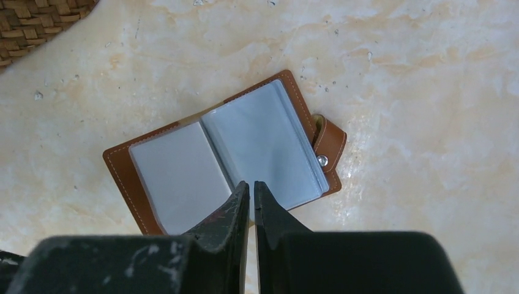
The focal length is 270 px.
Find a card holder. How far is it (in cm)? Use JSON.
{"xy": [312, 128], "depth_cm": 20.3}
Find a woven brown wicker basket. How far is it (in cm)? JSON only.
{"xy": [35, 19], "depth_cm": 19.8}
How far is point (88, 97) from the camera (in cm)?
23.2
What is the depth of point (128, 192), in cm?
18.7
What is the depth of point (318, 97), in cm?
20.6
